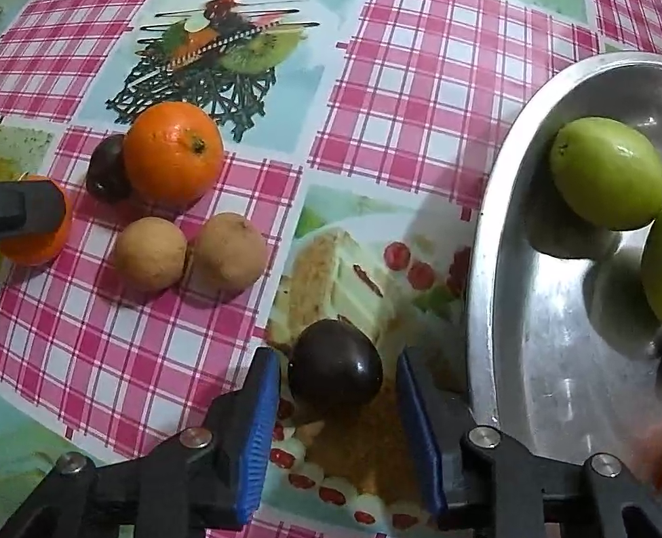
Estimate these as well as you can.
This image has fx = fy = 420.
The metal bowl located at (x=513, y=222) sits 12.0 cm from the camera.
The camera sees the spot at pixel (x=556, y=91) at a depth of 12.0 cm.
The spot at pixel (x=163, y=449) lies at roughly 7.3 cm from the camera.
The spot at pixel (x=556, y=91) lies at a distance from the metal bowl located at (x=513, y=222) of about 5.2 cm.
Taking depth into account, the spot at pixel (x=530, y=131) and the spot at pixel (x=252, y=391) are 11.2 cm apart.
